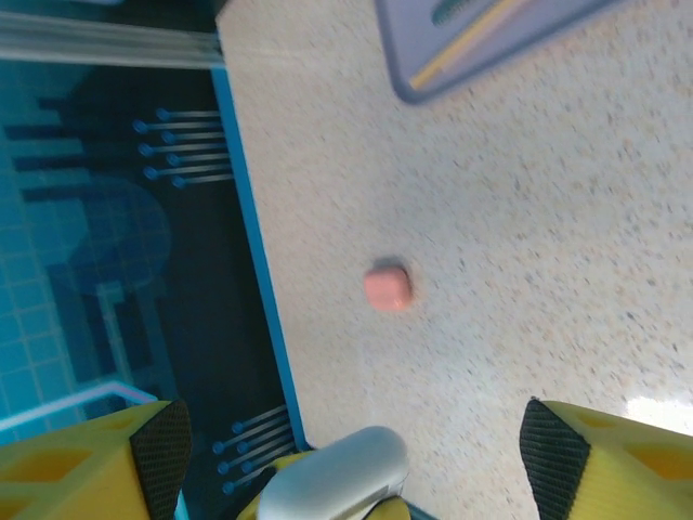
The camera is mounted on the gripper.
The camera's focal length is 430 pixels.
the surface at (x=596, y=361) range from camera: 30.0 cm
depth reading for the surface at (x=461, y=95): 34.1 cm
viewer distance to the surface at (x=272, y=293): 72.2 cm
the surface at (x=478, y=185) depth: 34.8 cm
the surface at (x=467, y=296) depth (from camera): 38.1 cm
the surface at (x=76, y=493) camera range: 5.7 cm
the surface at (x=350, y=298) depth (from camera): 52.8 cm
line length the surface at (x=467, y=296) to the surface at (x=272, y=293): 41.5 cm
